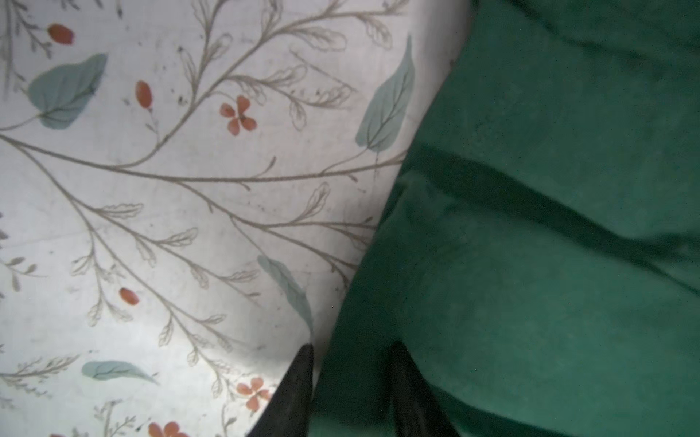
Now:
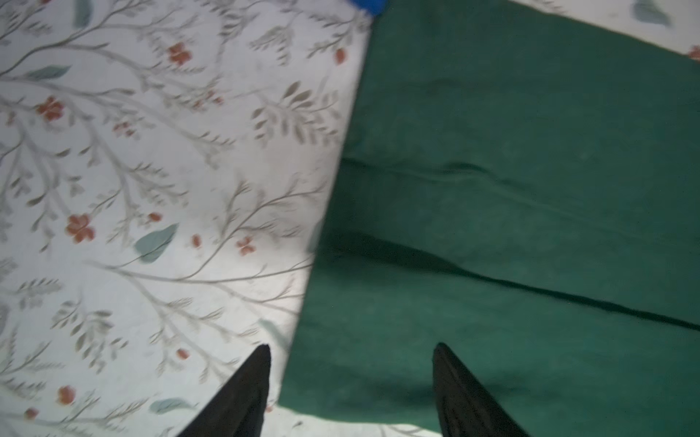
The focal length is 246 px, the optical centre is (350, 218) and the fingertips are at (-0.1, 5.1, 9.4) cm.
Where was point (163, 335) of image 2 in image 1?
[94, 262]
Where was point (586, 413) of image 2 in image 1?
out of view
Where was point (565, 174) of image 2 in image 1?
out of view
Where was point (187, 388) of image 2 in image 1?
[139, 349]
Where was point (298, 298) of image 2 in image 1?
[331, 228]
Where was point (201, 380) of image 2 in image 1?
[162, 341]
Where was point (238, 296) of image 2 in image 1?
[224, 210]
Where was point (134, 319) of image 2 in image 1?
[43, 229]
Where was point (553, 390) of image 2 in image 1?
out of view
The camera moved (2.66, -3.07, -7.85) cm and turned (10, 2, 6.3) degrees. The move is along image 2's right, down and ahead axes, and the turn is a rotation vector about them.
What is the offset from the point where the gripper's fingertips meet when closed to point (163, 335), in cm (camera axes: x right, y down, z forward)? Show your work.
In image 1: (94, 262)
Lens distortion: small
With the camera's turn undone = (94, 262) rotated by (-10, -2, -6.3) degrees = (68, 343)
Parallax in x = 68 - 163 = -95 px
Pixels from centre = 68 - 350 = -282 px
Depth = (focal length * move right - pixels from centre * move ahead) / parallax = (246 * 2.66 - (-282) * (-7.85)) / (-95) = (654.36 - 2213.7) / (-95) = -1559.34 / (-95) = 16.4 cm
Right of the camera ≈ -12.5 cm
Down from the camera ≈ 7.3 cm
Offset = (right, down, depth) - fingertips = (-12.5, 7.3, 16.4) - (-0.1, 5.1, 9.4) = (-12.4, 2.2, 7.0) cm
Would closing now pinch that exact spot? no
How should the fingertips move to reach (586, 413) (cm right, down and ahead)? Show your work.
In image 1: out of view, so can't triangulate
Estimated depth ≈ 15.9 cm
Right of the camera ≈ 15.3 cm
Down from the camera ≈ 11.8 cm
Offset = (right, down, depth) - fingertips = (15.3, 11.8, 15.9) - (-0.1, 5.1, 9.4) = (15.4, 6.7, 6.5) cm
Would closing now pinch that exact spot? no
